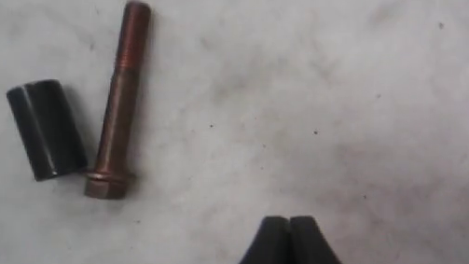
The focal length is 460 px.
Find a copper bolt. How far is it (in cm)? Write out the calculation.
Location: (117, 98)
Opposite edges: (105, 199), (148, 6)
Span in pixels = √((148 − 105)² + (199 − 6)²) = 198 px
Physical span ≈ 7.5 cm
Distance = focal length × physical span ÷ span in pixels = 460 × 7.5 ÷ 198 = 17.4 cm
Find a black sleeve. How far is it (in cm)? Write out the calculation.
Location: (47, 130)
Opposite edges: (31, 83), (63, 175)
Span in pixels = √((63 − 31)² + (175 − 83)²) = 97 px
Physical span ≈ 3.5 cm
Distance = focal length × physical span ÷ span in pixels = 460 × 3.5 ÷ 97 = 16.6 cm
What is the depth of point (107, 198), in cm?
16.8
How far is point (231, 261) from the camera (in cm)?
18.1
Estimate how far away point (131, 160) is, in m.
0.180
